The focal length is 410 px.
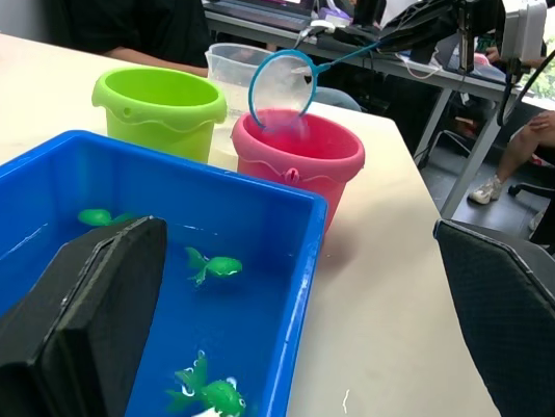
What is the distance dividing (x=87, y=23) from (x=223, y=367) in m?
0.910

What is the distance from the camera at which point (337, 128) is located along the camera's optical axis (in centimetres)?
36.8

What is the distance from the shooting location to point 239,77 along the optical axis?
17.58 inches

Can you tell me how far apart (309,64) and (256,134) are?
78 mm

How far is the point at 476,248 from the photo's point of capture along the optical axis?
0.266ft

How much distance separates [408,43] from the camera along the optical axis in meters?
0.379

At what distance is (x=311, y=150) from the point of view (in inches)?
15.28

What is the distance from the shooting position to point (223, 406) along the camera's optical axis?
19.4 centimetres

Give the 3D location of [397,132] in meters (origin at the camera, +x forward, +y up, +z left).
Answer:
(0.658, 0.124, -0.194)

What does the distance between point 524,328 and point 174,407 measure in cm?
17.9

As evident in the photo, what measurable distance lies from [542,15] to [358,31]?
100.9 centimetres

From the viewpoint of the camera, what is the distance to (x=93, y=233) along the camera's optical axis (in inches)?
3.10

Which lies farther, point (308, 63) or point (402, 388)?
point (308, 63)

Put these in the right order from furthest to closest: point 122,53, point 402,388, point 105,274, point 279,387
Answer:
point 122,53
point 402,388
point 279,387
point 105,274

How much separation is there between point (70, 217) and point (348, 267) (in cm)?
22.9

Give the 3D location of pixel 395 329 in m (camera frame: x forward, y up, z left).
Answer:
(0.304, -0.091, -0.088)

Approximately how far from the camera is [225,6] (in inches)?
52.98

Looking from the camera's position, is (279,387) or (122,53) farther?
(122,53)

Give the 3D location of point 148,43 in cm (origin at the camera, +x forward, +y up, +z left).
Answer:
(98.9, 40.0, 31.4)

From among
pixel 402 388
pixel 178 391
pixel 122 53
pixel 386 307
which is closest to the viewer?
pixel 178 391

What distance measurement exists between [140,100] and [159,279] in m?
0.356

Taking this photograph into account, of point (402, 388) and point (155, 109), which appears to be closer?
point (402, 388)

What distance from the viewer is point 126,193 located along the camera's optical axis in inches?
12.24
